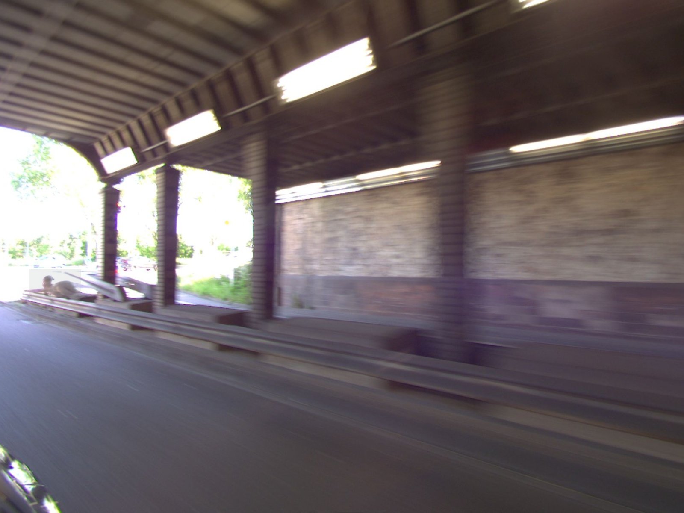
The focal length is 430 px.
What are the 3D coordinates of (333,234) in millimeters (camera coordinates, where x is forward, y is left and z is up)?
(14382, 266, 708)

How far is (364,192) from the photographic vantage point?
13.3 metres

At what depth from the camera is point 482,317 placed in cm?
1060

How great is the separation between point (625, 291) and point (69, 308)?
1363 centimetres

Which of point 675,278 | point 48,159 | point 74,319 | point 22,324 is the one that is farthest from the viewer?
point 48,159

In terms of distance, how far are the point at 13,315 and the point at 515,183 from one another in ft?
53.3

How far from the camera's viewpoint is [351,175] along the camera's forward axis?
13.8m

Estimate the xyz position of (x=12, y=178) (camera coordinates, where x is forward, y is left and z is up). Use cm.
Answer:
(6430, 4861, 1127)

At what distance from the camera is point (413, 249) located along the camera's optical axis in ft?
40.1

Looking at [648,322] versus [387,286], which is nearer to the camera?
[648,322]

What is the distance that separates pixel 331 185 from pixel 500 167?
551 centimetres

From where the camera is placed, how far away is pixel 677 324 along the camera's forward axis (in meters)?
7.94

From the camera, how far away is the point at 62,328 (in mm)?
10909

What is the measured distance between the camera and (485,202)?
1079 centimetres

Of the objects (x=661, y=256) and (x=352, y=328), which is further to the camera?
(x=352, y=328)

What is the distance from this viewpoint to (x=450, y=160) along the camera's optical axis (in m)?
4.49

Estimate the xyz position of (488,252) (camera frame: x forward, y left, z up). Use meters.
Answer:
(10.70, -3.72, 0.11)

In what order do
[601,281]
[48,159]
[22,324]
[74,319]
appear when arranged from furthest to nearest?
[48,159]
[22,324]
[74,319]
[601,281]

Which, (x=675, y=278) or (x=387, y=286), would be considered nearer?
(x=675, y=278)

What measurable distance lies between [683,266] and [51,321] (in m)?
15.3

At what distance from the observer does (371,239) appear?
13.3 m

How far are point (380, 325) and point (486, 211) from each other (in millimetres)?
4233

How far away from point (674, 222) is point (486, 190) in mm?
3974
